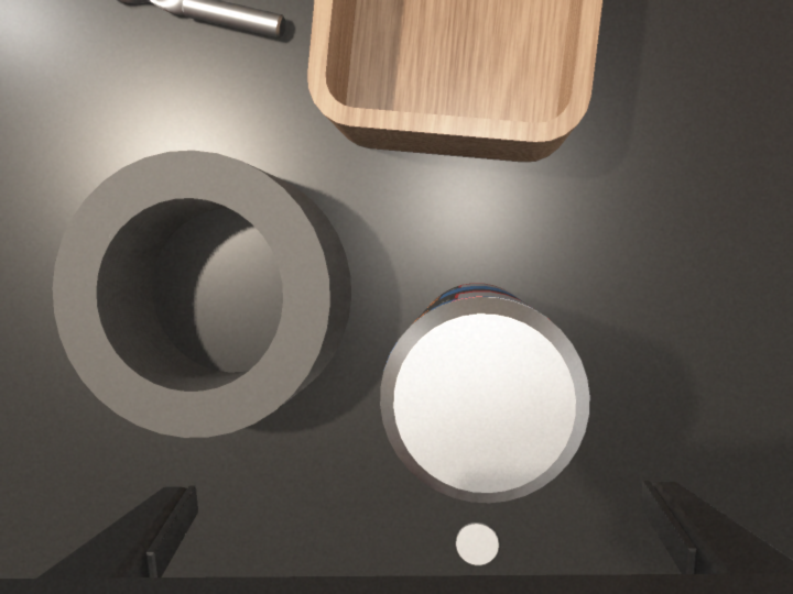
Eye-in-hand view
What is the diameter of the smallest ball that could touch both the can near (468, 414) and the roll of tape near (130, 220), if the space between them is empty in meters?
0.032
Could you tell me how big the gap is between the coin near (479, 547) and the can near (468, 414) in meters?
0.055
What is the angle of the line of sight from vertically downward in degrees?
7
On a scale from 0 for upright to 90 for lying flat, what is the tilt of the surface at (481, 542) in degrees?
90
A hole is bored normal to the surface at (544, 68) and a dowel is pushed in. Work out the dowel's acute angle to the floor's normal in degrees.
0
